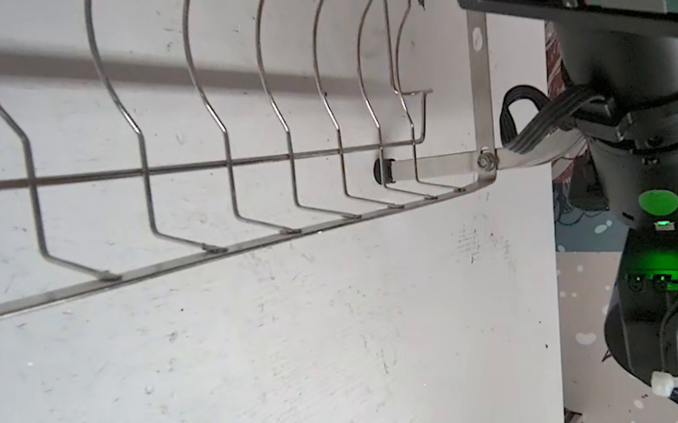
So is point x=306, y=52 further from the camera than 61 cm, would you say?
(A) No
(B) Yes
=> (A) No
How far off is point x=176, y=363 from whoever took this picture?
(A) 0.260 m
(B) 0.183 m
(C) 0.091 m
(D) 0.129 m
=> (A) 0.260 m
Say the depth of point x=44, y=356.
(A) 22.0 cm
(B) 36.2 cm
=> (A) 22.0 cm
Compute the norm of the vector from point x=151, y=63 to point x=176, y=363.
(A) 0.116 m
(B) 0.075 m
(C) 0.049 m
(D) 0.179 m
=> (A) 0.116 m
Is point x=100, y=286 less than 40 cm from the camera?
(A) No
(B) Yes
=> (B) Yes
